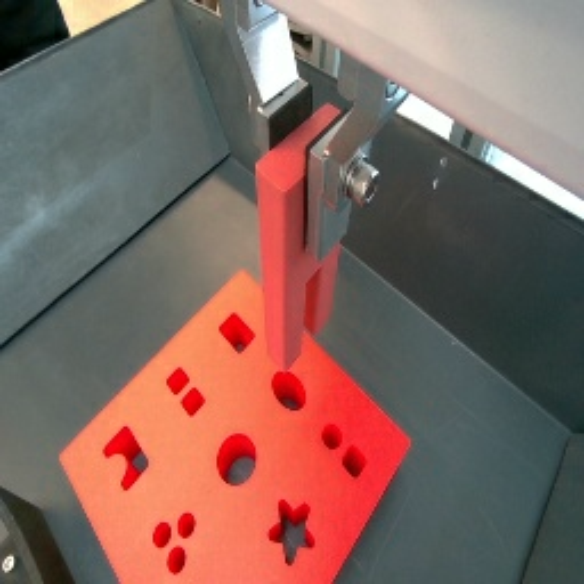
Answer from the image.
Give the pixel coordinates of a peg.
<293, 252>
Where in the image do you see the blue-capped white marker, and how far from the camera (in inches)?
I can't find the blue-capped white marker in this picture.
